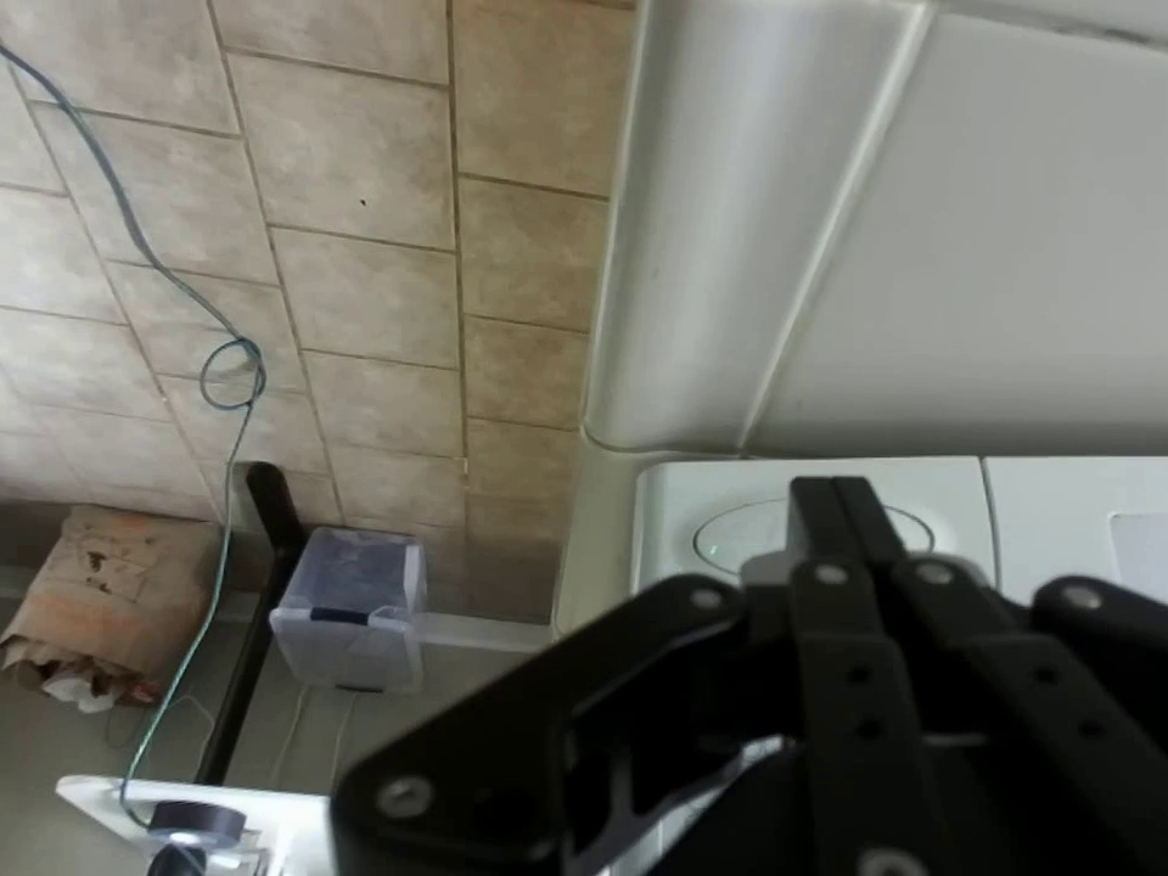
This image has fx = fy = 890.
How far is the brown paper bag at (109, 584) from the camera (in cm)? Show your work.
Actual size ≈ 42.0 cm
Endpoints: (93, 689), (121, 512)
Size in pixels = √((121 − 93)² + (689 − 512)²) = 179 px
Distance from the camera = focal length × actual size ÷ size in pixels = 890 × 42.0 ÷ 179 = 208.8 cm
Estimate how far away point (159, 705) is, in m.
2.161
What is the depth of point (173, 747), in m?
2.260
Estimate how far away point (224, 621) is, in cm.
238.8
